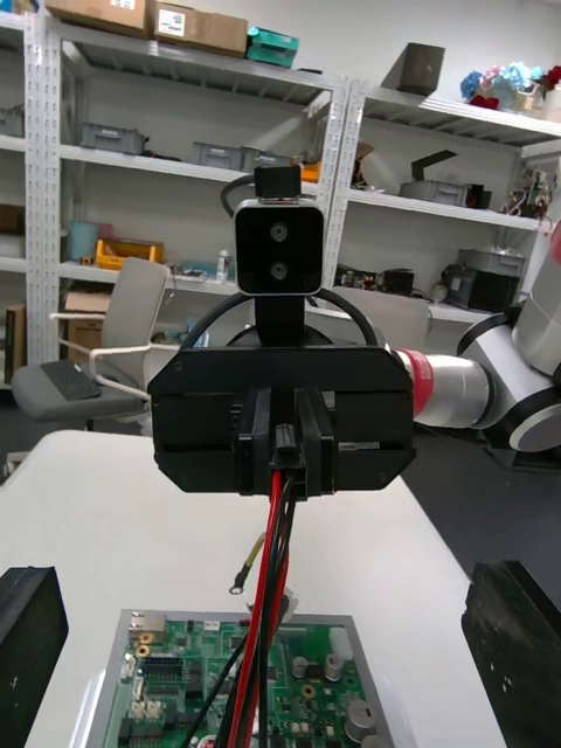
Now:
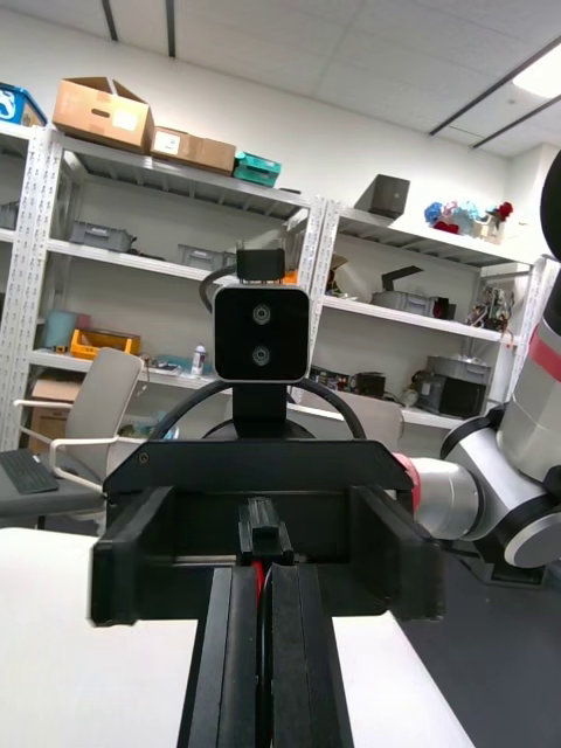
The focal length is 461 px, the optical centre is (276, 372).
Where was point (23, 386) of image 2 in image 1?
[56, 299]
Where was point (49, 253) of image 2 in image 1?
[62, 160]
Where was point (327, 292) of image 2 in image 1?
[353, 186]
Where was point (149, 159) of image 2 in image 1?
[154, 44]
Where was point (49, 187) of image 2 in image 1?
[52, 86]
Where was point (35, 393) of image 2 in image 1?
[68, 306]
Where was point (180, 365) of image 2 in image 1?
[205, 270]
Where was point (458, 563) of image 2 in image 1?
[481, 451]
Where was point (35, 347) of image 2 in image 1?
[62, 260]
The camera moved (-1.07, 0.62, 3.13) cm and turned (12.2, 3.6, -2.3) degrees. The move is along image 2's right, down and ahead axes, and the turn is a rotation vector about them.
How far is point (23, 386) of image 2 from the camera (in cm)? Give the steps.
Match in image 1: (56, 299)
Lens distortion: small
With the camera's turn undone = (56, 299) rotated by (-12.2, -3.6, 2.3) degrees = (24, 388)
Parallax in y = 388 - 386 = 2 px, too small to triangulate
Depth by eye ≈ 229.0 cm
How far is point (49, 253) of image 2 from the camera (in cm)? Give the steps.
Match in image 1: (62, 160)
Lens distortion: small
With the camera's turn undone = (62, 160) rotated by (-12.2, -3.6, 2.3) degrees = (49, 257)
Parallax in y = 257 - 253 = 4 px, too small to triangulate
Depth by eye ≈ 233.6 cm
